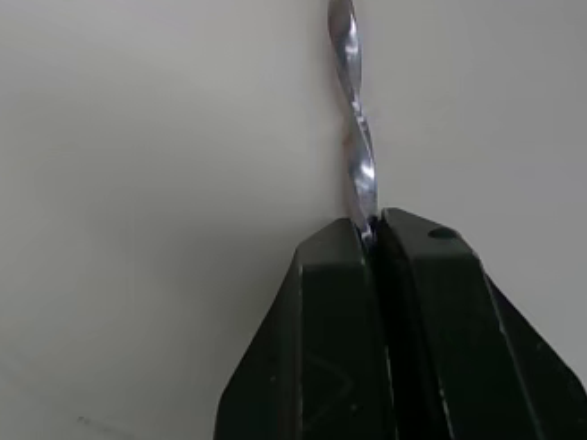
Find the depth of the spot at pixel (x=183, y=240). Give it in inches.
4.1in or so.

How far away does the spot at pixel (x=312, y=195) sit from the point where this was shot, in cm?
The depth is 10.4cm.

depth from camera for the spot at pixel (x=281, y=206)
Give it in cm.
Depth: 10.4cm.

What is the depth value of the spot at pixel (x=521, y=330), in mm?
About 70mm from the camera.

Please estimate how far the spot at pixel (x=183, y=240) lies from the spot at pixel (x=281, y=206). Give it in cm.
Estimated: 1.5cm.

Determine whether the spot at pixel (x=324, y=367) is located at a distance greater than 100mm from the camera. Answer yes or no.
No.

